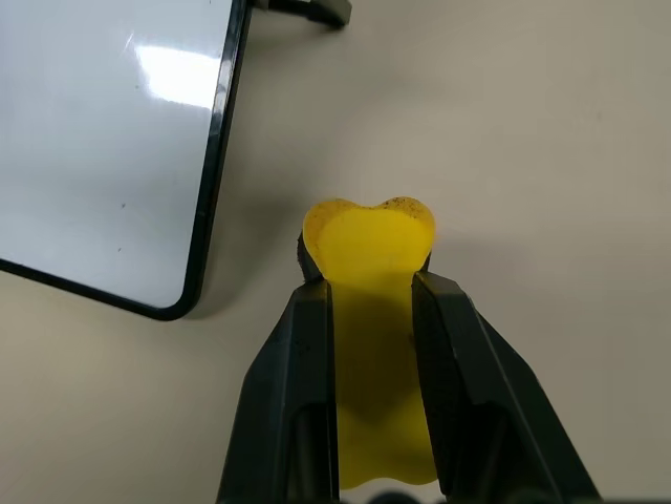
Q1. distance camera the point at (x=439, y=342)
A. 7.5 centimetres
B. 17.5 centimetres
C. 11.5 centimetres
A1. A

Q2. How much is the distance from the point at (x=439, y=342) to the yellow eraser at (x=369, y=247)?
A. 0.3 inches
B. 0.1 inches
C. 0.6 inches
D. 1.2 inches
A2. D

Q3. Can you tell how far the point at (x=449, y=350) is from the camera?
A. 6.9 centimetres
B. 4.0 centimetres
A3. A

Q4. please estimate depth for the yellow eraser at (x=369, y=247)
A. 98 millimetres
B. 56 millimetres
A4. A

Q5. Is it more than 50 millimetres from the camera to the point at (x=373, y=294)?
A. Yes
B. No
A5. A

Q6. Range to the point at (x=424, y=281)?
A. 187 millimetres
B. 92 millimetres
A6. B

